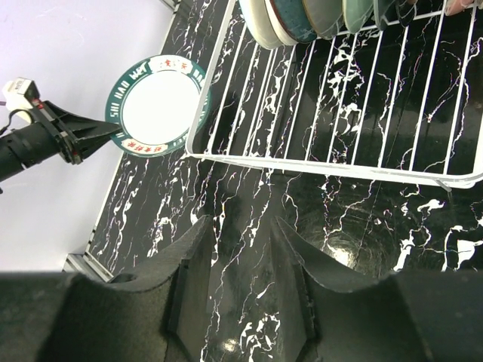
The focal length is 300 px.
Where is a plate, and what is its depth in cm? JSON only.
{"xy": [153, 101], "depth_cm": 53.7}
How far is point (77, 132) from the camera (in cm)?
47.5
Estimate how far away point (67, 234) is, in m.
0.748
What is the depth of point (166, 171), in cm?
58.3
